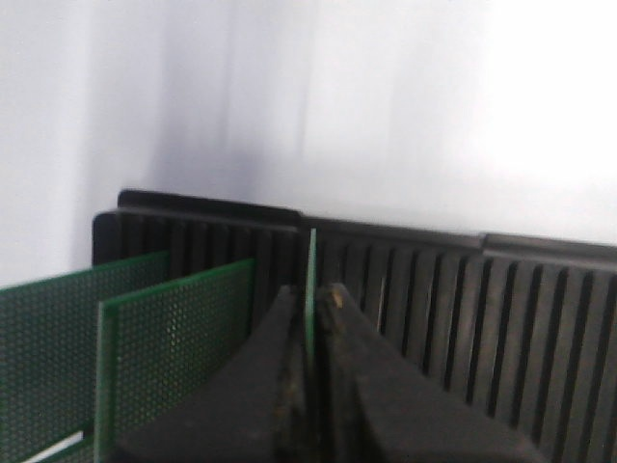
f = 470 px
[request] The rack @ [540, 319] is how far from the camera?
[reply] ~190 millimeters
[request] nearer the camera? the surface at [70, 309] or the circuit board @ [310, 280]
[reply] the circuit board @ [310, 280]
[request] Between the surface at [203, 375] and the surface at [53, 232], which is nearer the lens?
[reply] the surface at [203, 375]
[request] How far away from the viewer does the surface at [220, 345] sit?
[reply] ~177 millimeters
